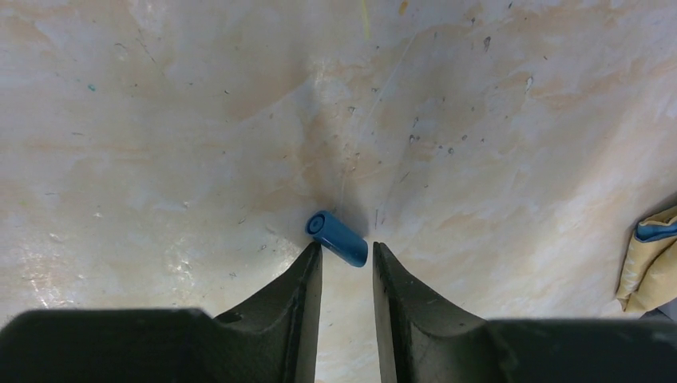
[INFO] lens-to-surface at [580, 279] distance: 26.7cm
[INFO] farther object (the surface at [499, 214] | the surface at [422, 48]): the surface at [499, 214]
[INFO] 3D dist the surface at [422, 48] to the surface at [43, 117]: 11.0cm
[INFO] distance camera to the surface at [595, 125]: 16.2cm
